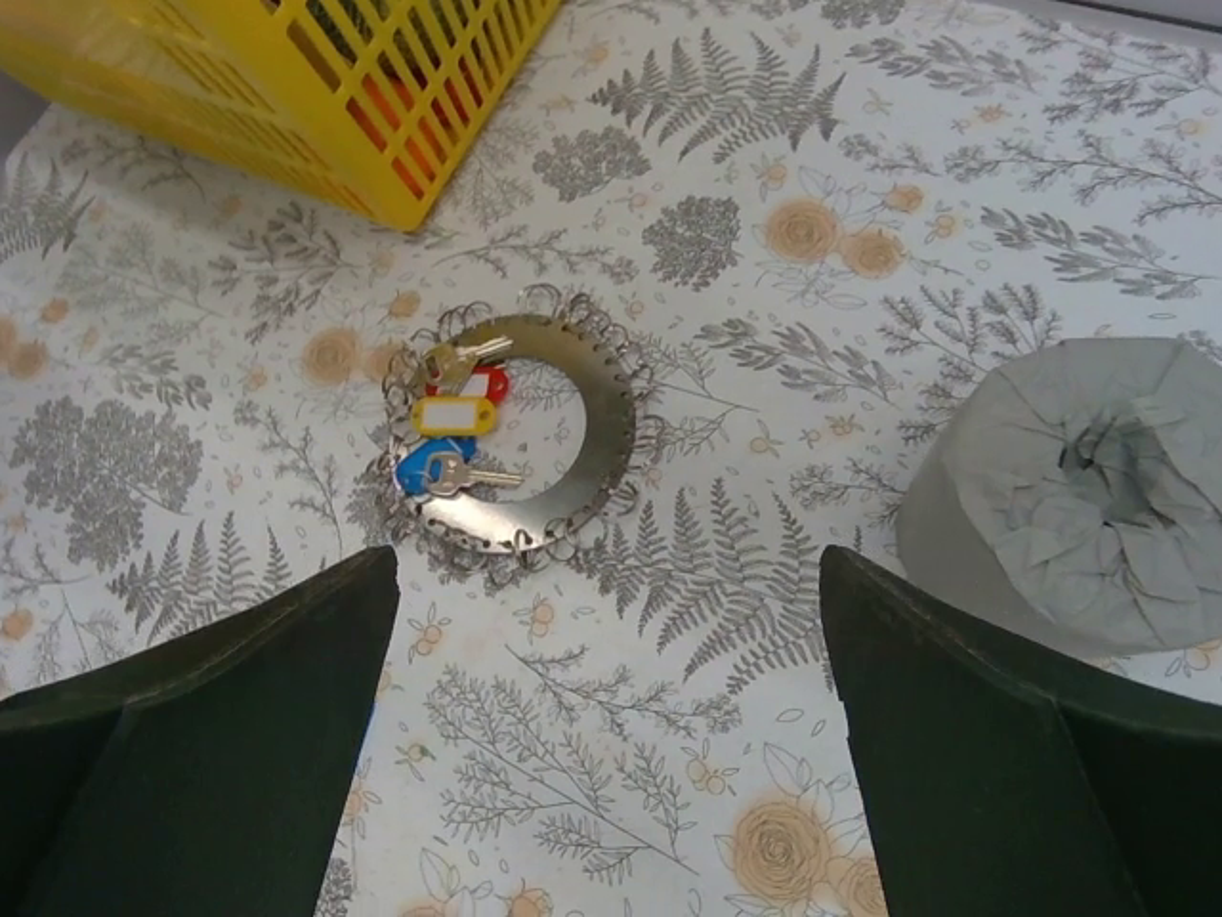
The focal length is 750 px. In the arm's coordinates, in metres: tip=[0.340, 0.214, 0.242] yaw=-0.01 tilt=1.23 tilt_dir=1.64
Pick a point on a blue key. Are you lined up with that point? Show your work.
Blue key: at (413, 478)
Going straight down, the gripper lands at: (715, 666)
Gap right in the picture ≈ -0.157 m
Gap up in the picture ≈ 0.100 m
Picture right, in the arm's axes = (cos(yaw), sin(yaw)) = (cos(-0.01), sin(-0.01)) = (1.000, -0.010)
Picture up, in the arm's axes = (-sin(yaw), cos(yaw)) = (0.010, 1.000)
Move = gap right × picture right + gap up × picture up = -0.157 × (1.000, -0.010) + 0.100 × (0.010, 1.000) = (-0.156, 0.102) m
New position = tip + move = (0.340, 0.214) + (-0.156, 0.102) = (0.184, 0.316) m
Length of the move = √((-0.156)² + 0.102²) = 0.186 m
Lined up (within 0.02 m)? 0.186 ≥ 0.02, so no
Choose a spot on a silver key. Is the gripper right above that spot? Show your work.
Silver key: at (451, 476)
Going straight down, the gripper lands at: (715, 666)
Gap right in the picture ≈ -0.136 m
Gap up in the picture ≈ 0.101 m
Picture right, in the arm's axes = (cos(yaw), sin(yaw)) = (cos(-0.01), sin(-0.01)) = (1.000, -0.010)
Picture up, in the arm's axes = (-sin(yaw), cos(yaw)) = (0.010, 1.000)
Move = gap right × picture right + gap up × picture up = -0.136 × (1.000, -0.010) + 0.101 × (0.010, 1.000) = (-0.135, 0.102) m
New position = tip + move = (0.340, 0.214) + (-0.135, 0.102) = (0.205, 0.316) m
Length of the move = √((-0.135)² + 0.102²) = 0.169 m
Lined up (within 0.02 m)? 0.169 ≥ 0.02, so no
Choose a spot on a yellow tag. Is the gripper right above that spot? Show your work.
Yellow tag: at (443, 415)
Going straight down, the gripper lands at: (715, 666)
Gap right in the picture ≈ -0.140 m
Gap up in the picture ≈ 0.135 m
Picture right, in the arm's axes = (cos(yaw), sin(yaw)) = (cos(-0.01), sin(-0.01)) = (1.000, -0.010)
Picture up, in the arm's axes = (-sin(yaw), cos(yaw)) = (0.010, 1.000)
Move = gap right × picture right + gap up × picture up = -0.140 × (1.000, -0.010) + 0.135 × (0.010, 1.000) = (-0.139, 0.136) m
New position = tip + move = (0.340, 0.214) + (-0.139, 0.136) = (0.201, 0.350) m
Length of the move = √((-0.139)² + 0.136²) = 0.194 m
Lined up (within 0.02 m)? 0.194 ≥ 0.02, so no
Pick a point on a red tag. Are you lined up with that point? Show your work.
Red tag: at (489, 381)
Going straight down, the gripper lands at: (715, 666)
Gap right in the picture ≈ -0.118 m
Gap up in the picture ≈ 0.157 m
Picture right, in the arm's axes = (cos(yaw), sin(yaw)) = (cos(-0.01), sin(-0.01)) = (1.000, -0.010)
Picture up, in the arm's axes = (-sin(yaw), cos(yaw)) = (0.010, 1.000)
Move = gap right × picture right + gap up × picture up = -0.118 × (1.000, -0.010) + 0.157 × (0.010, 1.000) = (-0.116, 0.158) m
New position = tip + move = (0.340, 0.214) + (-0.116, 0.158) = (0.224, 0.372) m
Length of the move = √((-0.116)² + 0.158²) = 0.196 m
Lined up (within 0.02 m)? 0.196 ≥ 0.02, so no
